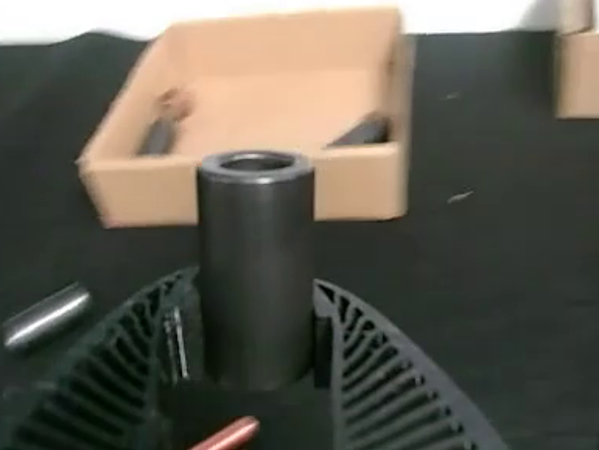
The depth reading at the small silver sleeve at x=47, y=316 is 32.4 cm.
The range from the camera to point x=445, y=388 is 9.7 cm.
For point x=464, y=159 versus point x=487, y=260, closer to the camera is point x=487, y=260.
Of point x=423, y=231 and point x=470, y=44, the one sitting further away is point x=470, y=44.
